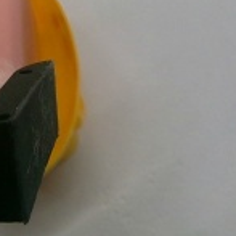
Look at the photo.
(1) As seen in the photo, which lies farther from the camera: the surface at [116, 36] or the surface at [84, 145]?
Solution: surface at [116, 36]
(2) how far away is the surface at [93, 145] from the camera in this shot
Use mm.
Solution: 197
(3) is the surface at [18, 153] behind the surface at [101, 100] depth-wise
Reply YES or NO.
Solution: NO
